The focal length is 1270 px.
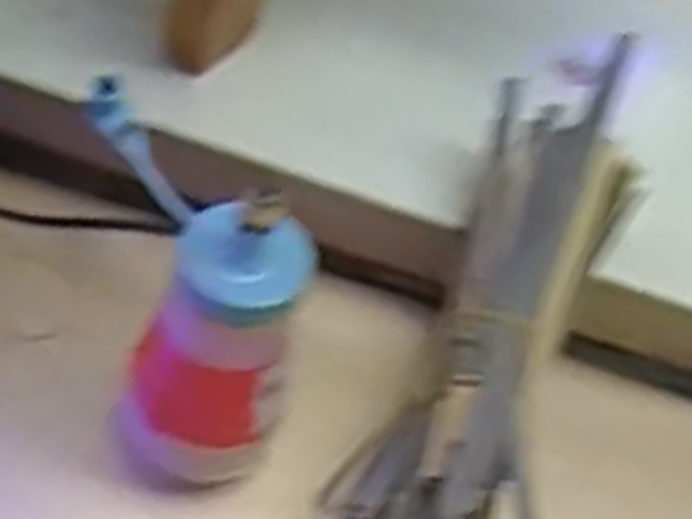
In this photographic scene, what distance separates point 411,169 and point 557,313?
123mm

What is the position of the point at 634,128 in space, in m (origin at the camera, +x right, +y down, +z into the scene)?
(0.133, -0.062, 0.648)

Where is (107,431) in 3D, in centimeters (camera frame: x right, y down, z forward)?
(-10.1, 7.4, 53.5)

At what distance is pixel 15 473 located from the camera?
513 mm

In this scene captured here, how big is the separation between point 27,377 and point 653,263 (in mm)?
292

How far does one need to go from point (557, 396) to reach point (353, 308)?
0.321 feet

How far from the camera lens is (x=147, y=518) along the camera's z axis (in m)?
0.523

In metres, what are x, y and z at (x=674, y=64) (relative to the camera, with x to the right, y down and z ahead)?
(0.156, -0.095, 0.674)

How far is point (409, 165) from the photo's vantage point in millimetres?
635

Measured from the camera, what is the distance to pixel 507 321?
53.8cm

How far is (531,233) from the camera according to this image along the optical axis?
55.2cm

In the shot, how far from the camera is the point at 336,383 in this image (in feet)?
1.870

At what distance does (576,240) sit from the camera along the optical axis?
1.802 feet

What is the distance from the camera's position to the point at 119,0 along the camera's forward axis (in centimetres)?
65.0

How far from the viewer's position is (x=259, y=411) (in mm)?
503

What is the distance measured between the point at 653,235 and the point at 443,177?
0.098m

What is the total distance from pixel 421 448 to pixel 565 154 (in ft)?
0.473
